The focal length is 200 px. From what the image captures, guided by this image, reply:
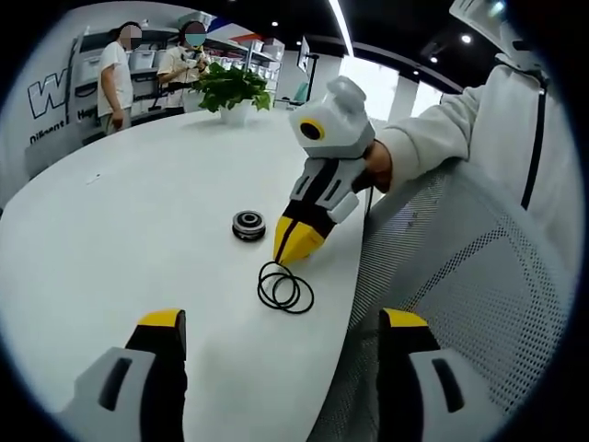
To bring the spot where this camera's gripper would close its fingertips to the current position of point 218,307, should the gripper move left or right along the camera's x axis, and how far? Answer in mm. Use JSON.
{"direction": "left", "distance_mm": 71}

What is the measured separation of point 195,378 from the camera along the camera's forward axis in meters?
0.104

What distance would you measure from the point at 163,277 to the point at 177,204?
14.0 cm

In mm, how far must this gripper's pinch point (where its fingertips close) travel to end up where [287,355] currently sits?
58

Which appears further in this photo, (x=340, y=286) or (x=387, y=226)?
(x=387, y=226)

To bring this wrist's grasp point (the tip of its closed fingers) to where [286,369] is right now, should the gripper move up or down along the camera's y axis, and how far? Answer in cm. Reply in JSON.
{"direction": "down", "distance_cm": 6.1}

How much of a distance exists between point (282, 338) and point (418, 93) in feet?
18.879

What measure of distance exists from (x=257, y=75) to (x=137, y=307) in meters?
0.927

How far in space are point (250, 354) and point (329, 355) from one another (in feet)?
0.223

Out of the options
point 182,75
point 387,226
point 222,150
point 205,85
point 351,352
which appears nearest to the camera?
point 351,352

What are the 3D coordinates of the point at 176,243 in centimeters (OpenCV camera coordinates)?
(-14.1, 2.4, 21.0)

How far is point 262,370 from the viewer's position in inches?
4.87

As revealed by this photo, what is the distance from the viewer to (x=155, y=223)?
229 millimetres

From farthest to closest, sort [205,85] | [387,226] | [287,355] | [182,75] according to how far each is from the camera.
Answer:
[182,75] > [205,85] > [387,226] > [287,355]

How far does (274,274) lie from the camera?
0.672 ft

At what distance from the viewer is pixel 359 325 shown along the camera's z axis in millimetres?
188

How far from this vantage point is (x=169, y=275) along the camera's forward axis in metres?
0.175

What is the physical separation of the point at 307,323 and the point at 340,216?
0.106m

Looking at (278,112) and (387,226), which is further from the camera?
(278,112)

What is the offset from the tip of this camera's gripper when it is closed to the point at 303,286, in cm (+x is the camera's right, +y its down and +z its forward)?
(1.0, 0.8, 8.4)

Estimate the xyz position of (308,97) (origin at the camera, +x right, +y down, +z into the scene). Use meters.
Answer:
(0.199, -1.373, 1.785)

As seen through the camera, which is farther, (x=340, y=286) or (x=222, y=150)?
(x=222, y=150)

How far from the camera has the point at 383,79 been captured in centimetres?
351.4

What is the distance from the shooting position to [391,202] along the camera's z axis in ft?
1.013

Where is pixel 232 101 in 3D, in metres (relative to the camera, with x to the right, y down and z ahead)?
(-0.245, -0.515, 0.679)

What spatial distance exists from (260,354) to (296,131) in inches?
8.55

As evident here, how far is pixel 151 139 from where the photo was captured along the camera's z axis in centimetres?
53.8
